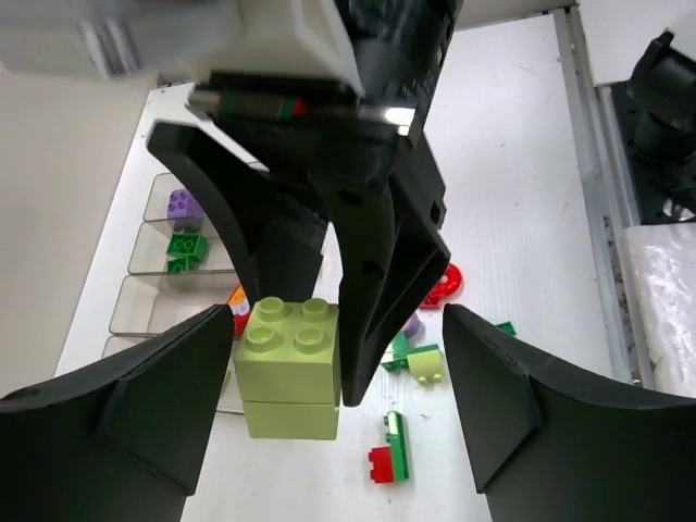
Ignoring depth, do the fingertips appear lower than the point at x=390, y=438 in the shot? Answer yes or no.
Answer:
No.
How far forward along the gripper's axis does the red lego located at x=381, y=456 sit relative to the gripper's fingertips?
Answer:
The red lego located at x=381, y=456: 3 cm.
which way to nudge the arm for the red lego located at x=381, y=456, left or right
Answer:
Right, that's it.
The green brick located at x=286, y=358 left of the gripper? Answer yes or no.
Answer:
yes
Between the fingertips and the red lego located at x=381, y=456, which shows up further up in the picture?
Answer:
In the picture, the fingertips appear further up.
